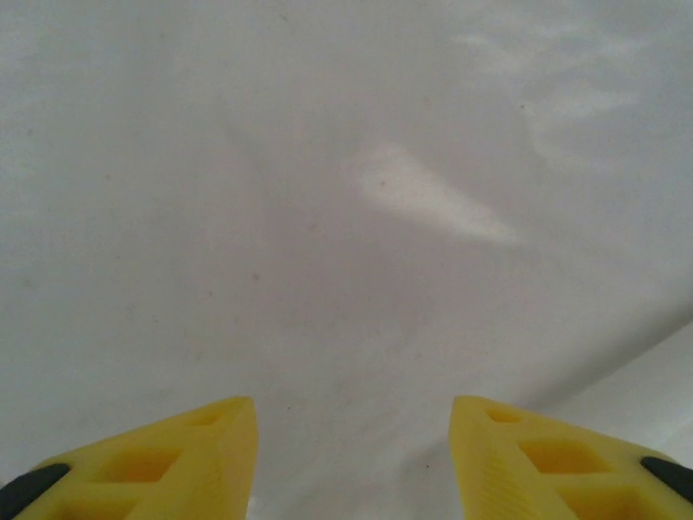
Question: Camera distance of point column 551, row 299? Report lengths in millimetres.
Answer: Depth: 160 mm.

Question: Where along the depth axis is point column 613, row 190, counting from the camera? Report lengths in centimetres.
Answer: Point column 613, row 190 sits about 16.2 cm away.

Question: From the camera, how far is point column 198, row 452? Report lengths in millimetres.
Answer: Around 68 mm.

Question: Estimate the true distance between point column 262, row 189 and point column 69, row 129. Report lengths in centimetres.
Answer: It's about 6.7 cm.

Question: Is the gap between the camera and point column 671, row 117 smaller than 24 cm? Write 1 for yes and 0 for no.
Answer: 1

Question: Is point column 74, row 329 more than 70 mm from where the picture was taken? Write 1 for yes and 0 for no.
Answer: 1

